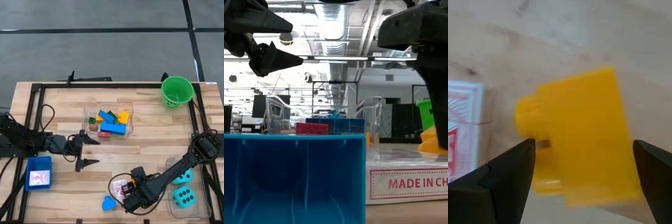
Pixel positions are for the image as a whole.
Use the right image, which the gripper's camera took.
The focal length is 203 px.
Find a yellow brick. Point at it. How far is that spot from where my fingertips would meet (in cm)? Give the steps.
Where the fingertips would meet: pixel (584, 147), depth ≈ 10.9 cm
Yellow brick: pixel (581, 131), depth ≈ 9.9 cm
Ahead = object depth − fingertip depth = 9.9 − 10.9 = -1.0 cm
Right of the fingertips ≈ -0.3 cm
Down from the fingertips ≈ -0.9 cm
Straight-line distance = √(ahead² + right² + down²) = √((-1.0)² + (-0.3)² + (-0.9)²) = 1.4 cm
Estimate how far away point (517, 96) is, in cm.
13.1
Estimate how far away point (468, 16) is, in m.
0.127
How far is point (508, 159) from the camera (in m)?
0.079
